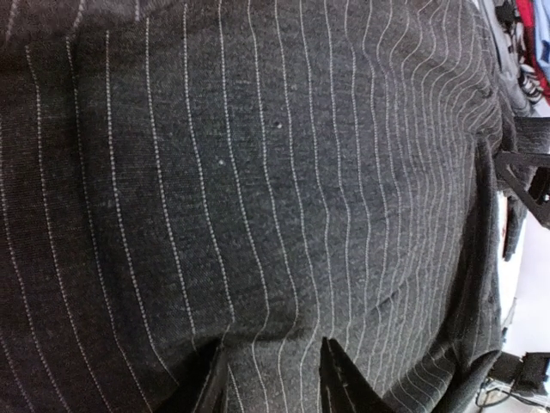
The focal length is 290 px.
[request] I want to know how far the spot at pixel (333, 143) is from the spot at pixel (240, 287). Use m. Round it.
[reply] ~0.06 m
[request] what depth is the spot at pixel (281, 330) at
Use m. Round it.
[reply] About 0.10 m from the camera.
[request] What's the depth to the spot at pixel (333, 143) (m)? Round it.
[reply] Looks like 0.11 m.
